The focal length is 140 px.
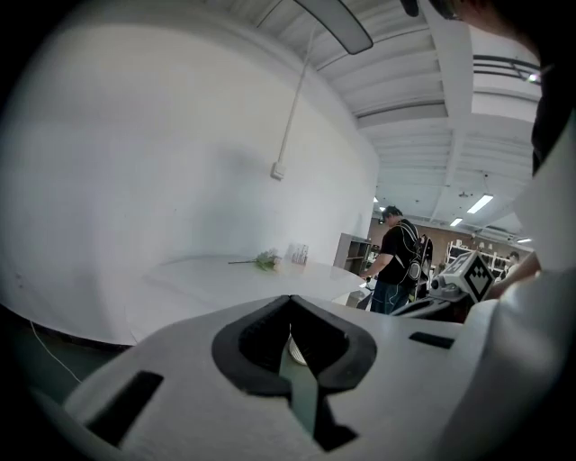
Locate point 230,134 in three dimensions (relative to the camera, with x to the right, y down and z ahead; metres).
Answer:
(-0.331, -0.538, 0.643)

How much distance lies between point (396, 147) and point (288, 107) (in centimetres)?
220.8

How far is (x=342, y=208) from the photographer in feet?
4.97

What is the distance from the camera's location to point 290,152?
3.019ft

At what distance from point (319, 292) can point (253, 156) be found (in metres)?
0.84

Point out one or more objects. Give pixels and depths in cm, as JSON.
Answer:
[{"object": "table", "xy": [233, 269], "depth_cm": 62.3}]

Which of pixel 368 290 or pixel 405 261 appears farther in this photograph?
pixel 368 290

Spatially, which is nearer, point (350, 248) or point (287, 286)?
point (287, 286)

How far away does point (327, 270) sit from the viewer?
3.172ft

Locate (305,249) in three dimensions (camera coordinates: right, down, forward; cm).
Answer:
(11.6, 14.6, 97.9)

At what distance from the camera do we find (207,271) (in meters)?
0.53

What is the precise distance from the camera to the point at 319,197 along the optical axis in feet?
3.96

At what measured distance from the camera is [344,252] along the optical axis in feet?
5.09

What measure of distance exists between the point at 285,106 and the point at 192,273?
120.5 centimetres

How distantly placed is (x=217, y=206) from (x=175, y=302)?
52.0 cm

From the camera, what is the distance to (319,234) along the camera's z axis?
130.1 cm

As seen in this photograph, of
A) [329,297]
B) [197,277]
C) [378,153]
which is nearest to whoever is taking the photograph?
[197,277]

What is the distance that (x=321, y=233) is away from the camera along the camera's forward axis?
1.33m
